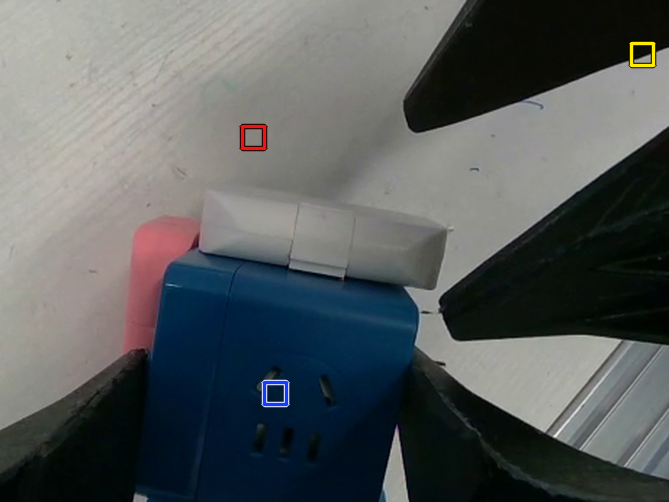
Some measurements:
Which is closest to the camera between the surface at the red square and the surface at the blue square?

The surface at the blue square.

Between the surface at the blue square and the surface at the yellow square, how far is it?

Approx. 13.6 cm.

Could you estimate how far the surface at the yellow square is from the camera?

Approx. 16.1 cm.

